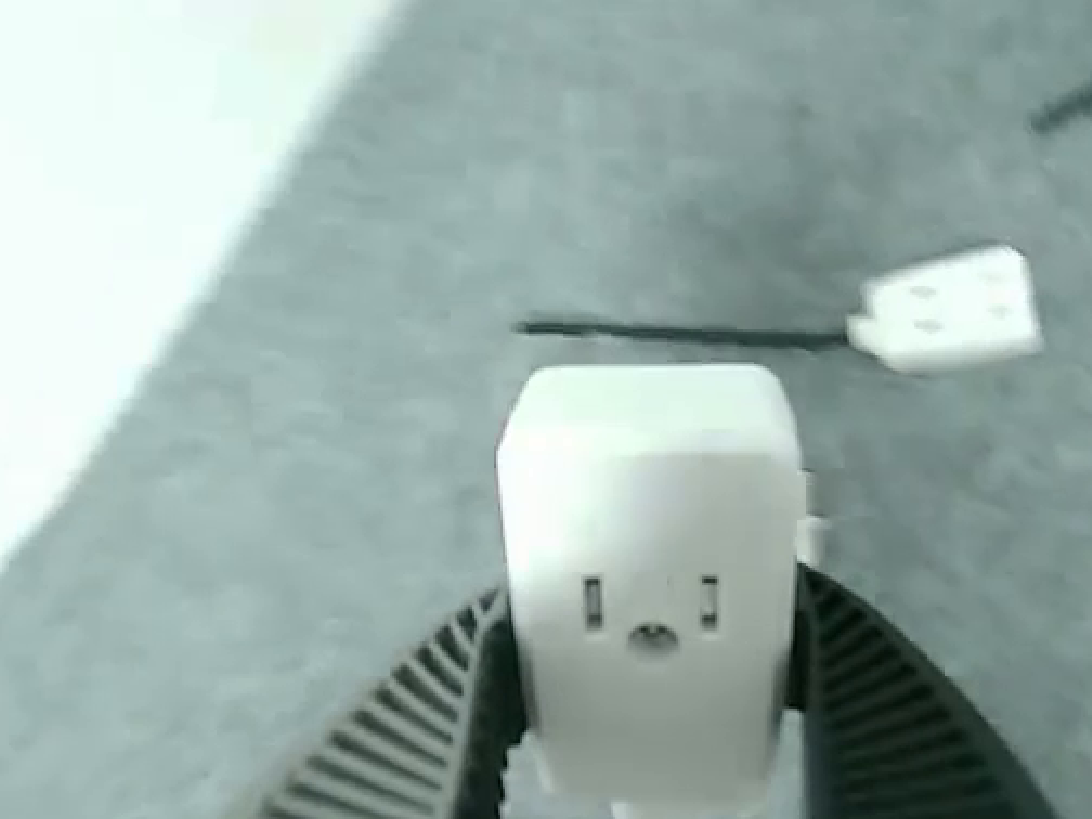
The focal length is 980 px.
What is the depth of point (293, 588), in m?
0.398
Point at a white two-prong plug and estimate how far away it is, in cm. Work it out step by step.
Position in the image: (954, 313)
Edges: (847, 332), (1032, 295)
Size in the image = sqrt((1032 - 847)^2 + (332 - 295)^2) = 189 px
True size: about 6.4 cm
Distance = focal length * true size / size in the image = 980 * 6.4 / 189 = 33.2 cm
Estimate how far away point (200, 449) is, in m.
0.432
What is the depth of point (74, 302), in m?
0.418
